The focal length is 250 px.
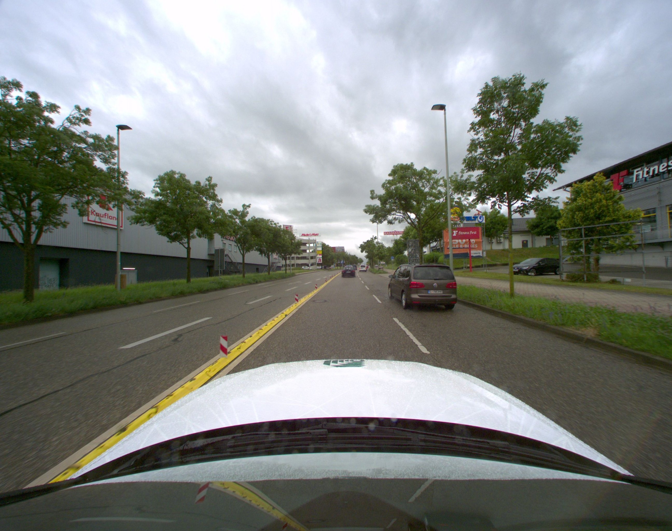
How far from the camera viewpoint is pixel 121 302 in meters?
12.4

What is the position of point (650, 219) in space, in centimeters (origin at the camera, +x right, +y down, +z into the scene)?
(3185, -447, 2587)

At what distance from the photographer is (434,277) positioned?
852 cm

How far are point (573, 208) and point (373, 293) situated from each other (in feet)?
40.4

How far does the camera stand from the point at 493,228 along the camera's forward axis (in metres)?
42.2

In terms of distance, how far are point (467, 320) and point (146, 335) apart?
831 centimetres

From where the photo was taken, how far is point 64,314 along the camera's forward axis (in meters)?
9.90

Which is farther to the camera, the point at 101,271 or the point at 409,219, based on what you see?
the point at 101,271

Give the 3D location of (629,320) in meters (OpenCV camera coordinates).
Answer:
(5.83, 1.12, 5.07)

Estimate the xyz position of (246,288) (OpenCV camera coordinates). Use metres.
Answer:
(-7.94, 2.01, 21.11)

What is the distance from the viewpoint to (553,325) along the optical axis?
5778 mm

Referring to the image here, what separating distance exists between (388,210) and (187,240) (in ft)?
61.7

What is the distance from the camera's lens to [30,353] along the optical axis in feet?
17.1

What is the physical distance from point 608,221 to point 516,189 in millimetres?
10182

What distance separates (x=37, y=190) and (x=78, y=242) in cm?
1874

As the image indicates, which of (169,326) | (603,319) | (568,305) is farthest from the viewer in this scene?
(169,326)

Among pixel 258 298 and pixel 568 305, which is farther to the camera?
pixel 258 298

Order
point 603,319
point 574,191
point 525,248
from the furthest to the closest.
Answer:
point 525,248 → point 574,191 → point 603,319

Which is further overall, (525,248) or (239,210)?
(525,248)

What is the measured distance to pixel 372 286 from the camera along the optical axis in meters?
18.2

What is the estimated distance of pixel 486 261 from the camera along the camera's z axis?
40404 mm

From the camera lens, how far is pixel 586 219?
13780 mm

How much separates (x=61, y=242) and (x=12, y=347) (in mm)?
23914
